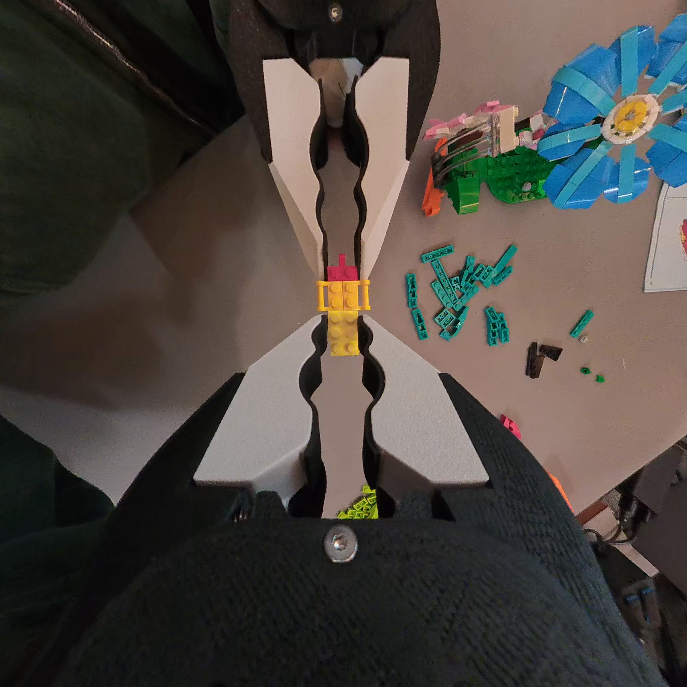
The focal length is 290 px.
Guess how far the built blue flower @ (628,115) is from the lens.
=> 20.0cm
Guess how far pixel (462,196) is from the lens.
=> 22.6cm
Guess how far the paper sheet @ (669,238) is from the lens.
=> 31.1cm
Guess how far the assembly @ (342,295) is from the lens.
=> 15.5cm
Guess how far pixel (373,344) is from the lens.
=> 11.0cm
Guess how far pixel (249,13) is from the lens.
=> 12.4cm
